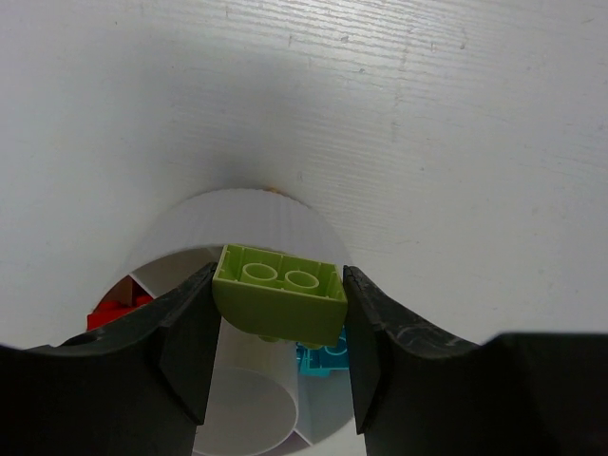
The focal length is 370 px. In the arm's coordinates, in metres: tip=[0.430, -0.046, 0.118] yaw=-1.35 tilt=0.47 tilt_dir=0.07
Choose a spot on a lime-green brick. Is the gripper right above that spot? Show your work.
Lime-green brick: pixel (273, 294)
Where the gripper would land: (283, 273)
Gap right in the image ≈ -0.004 m
Gap up in the image ≈ 0.006 m (as if seen from straight overhead; perspective puts the point's pixel below the landing spot)
Image right, in the arm's axes = (cos(yaw), sin(yaw)) = (cos(-1.35), sin(-1.35)) = (0.219, -0.976)
Image up, in the arm's axes = (-sin(yaw), cos(yaw)) = (0.976, 0.219)
Move = gap right × image right + gap up × image up = -0.004 × (0.219, -0.976) + 0.006 × (0.976, 0.219) = (0.005, 0.005) m
New position = tip + move = (0.430, -0.046) + (0.005, 0.005) = (0.435, -0.041) m
Length of the move = √(0.005² + 0.005²) = 0.007 m
Lined up (within 0.02 m)? 0.007 < 0.02, so yes
